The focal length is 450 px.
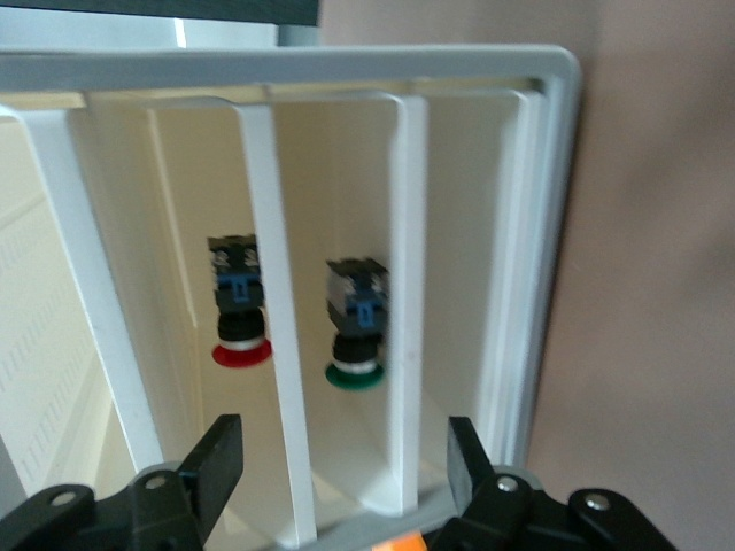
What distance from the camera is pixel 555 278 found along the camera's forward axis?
10.05 inches

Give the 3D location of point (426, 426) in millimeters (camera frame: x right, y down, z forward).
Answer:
(41, 109, 330)

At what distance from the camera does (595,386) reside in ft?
0.781

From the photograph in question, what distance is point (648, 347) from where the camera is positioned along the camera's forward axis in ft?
0.675

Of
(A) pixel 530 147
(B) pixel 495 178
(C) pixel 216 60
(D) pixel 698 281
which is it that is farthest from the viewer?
(B) pixel 495 178

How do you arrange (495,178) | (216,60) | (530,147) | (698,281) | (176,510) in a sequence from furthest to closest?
(495,178), (530,147), (698,281), (216,60), (176,510)

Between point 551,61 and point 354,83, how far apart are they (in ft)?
0.322

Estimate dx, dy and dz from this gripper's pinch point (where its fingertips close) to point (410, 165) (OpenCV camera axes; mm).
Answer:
(28, -114, 36)

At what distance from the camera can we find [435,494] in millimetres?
298

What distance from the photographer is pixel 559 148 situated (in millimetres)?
224

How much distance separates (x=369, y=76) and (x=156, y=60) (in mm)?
76

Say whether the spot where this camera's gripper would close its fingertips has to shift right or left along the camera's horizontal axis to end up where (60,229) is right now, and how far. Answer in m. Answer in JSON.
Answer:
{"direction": "left", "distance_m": 0.094}

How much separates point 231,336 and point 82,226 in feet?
0.406

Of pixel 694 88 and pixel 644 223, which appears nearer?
pixel 694 88

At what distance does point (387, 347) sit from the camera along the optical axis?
0.883ft

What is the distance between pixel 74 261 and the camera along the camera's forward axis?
0.503 feet

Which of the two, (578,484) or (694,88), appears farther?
(578,484)

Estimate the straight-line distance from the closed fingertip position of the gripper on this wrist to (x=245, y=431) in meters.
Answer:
0.166

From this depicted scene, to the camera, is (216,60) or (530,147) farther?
(530,147)

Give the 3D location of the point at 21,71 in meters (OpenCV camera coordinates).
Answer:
(-0.106, -0.063, 0.134)

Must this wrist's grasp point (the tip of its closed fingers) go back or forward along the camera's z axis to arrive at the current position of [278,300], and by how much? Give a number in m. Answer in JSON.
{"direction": "forward", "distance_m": 0.025}

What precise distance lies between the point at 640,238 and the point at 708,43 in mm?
78

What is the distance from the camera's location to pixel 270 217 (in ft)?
0.576

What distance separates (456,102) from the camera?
0.229m

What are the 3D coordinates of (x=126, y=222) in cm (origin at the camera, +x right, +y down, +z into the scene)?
(-10.7, -2.5, 19.3)

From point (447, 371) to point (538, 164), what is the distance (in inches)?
6.31

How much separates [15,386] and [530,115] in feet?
0.954
